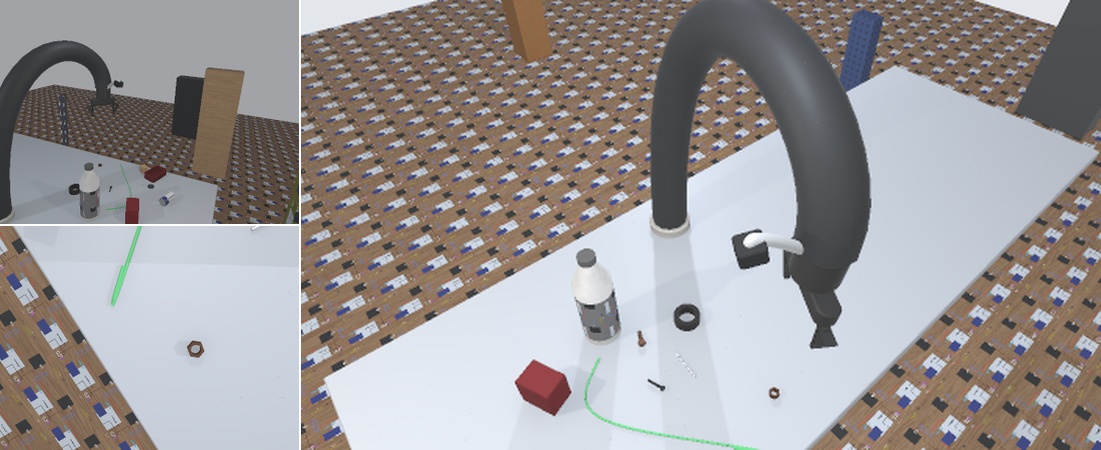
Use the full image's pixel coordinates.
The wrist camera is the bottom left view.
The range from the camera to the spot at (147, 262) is 40.1 centimetres.
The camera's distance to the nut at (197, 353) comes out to 41.0 centimetres.
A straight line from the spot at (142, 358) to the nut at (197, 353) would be 6.0 centimetres long.
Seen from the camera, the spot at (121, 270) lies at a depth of 39.9 centimetres.
